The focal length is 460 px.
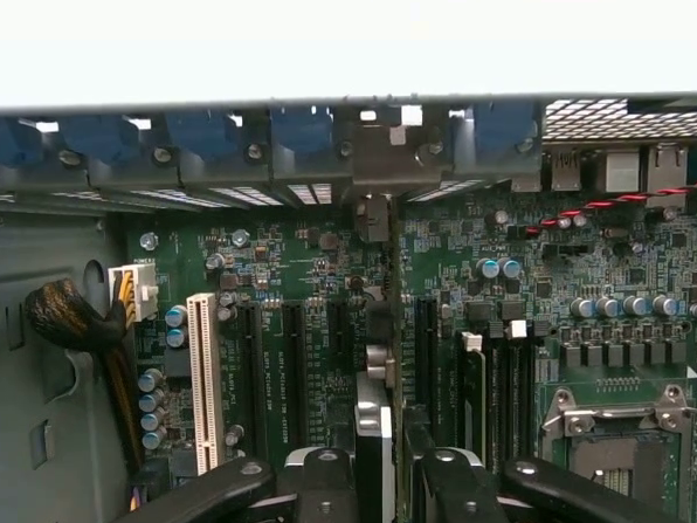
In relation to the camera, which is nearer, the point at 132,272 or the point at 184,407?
the point at 132,272

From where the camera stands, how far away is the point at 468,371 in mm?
205

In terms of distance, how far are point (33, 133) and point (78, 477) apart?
0.472 ft

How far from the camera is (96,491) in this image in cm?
18.9

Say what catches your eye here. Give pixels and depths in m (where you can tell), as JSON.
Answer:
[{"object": "gpu", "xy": [374, 422]}, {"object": "green motherboard", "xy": [296, 275], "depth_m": 0.214}, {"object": "CPU socket", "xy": [619, 435], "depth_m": 0.221}]

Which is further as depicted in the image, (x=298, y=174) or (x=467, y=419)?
(x=467, y=419)

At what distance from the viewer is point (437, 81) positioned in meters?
0.063

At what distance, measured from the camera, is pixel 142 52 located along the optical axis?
0.061 meters

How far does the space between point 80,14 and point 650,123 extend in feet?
0.545

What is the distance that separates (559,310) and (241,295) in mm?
151

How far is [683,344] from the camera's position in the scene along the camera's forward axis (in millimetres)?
214

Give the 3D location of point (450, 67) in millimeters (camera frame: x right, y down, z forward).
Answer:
(14, -27, 63)

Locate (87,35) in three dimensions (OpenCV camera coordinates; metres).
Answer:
(-0.035, -0.030, 0.061)

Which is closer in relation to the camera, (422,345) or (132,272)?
(132,272)

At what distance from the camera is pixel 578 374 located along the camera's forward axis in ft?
0.725

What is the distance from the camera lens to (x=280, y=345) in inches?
8.50

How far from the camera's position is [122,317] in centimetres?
17.1

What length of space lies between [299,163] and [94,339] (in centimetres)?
9.9
